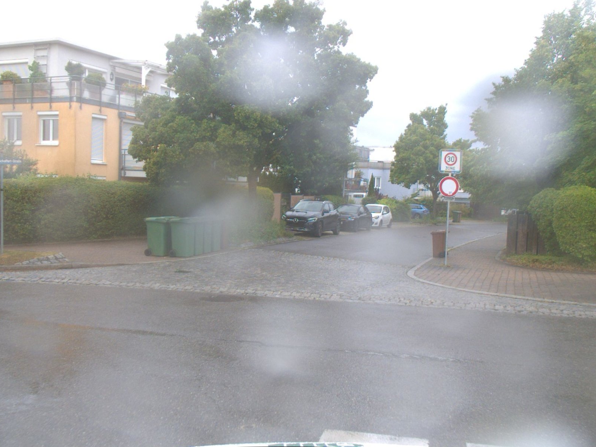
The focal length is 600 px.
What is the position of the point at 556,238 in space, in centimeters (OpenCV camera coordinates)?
(836, 47, 1967)

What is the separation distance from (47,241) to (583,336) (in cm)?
1801

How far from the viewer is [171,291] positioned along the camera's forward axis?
11083mm

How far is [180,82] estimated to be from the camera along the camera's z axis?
19.6 metres

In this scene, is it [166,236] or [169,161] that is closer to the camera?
[166,236]

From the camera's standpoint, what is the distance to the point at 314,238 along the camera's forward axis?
86.9ft

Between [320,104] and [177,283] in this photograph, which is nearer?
[177,283]

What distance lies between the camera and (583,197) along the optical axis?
17.4 m

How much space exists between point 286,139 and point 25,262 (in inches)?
422

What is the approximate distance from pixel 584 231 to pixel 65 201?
16589mm

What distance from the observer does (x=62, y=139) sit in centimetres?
2685

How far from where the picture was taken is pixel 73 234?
21044 mm

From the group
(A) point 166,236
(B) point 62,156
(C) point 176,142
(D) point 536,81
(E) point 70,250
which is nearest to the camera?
(A) point 166,236

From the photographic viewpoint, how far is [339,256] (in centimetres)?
1916

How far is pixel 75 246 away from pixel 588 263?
1577 centimetres

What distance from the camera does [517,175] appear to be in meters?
25.1

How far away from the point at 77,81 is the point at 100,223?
28.4 ft

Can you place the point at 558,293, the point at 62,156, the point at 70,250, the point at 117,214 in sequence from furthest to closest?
1. the point at 62,156
2. the point at 117,214
3. the point at 70,250
4. the point at 558,293

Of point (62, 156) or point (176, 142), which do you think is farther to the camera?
point (62, 156)

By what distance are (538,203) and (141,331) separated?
51.9ft

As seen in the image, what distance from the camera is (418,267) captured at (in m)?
17.8

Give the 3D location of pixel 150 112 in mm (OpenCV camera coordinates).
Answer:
(-5216, -3747, 21180)

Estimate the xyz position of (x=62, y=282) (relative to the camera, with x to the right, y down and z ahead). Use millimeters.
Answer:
(-4947, 1178, 12539)
